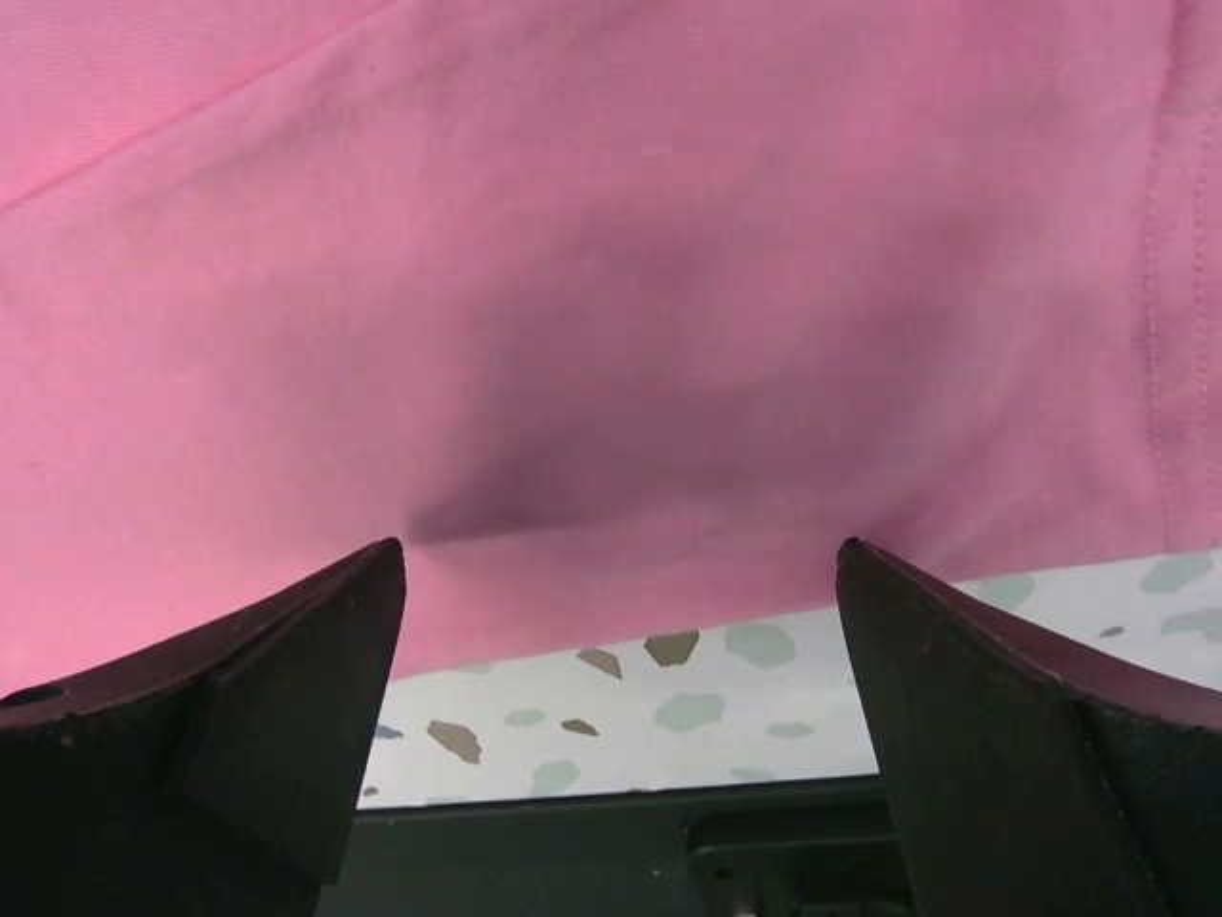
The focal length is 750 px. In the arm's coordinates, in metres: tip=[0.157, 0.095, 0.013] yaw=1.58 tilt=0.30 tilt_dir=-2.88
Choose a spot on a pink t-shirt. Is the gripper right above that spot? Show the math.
Pink t-shirt: at (621, 304)
Spot straight below the gripper: (623, 530)
Error right in the image ≈ 0.000 m
Error up in the image ≈ 0.050 m
Image right, in the arm's axes = (cos(yaw), sin(yaw)) = (cos(1.58), sin(1.58)) = (-0.009, 1.000)
Image up, in the arm's axes = (-sin(yaw), cos(yaw)) = (-1.000, -0.009)
Move = error right × image right + error up × image up = 0.000 × (-0.009, 1.000) + 0.050 × (-1.000, -0.009) = (-0.050, 0.000) m
Target = tip + move = (0.157, 0.095) + (-0.050, 0.000) = (0.107, 0.095) m
Distance to move = √((-0.050)² + 0.000²) = 0.050 m
Lined up (within 0.02 m)? 0.050 ≥ 0.02, so no
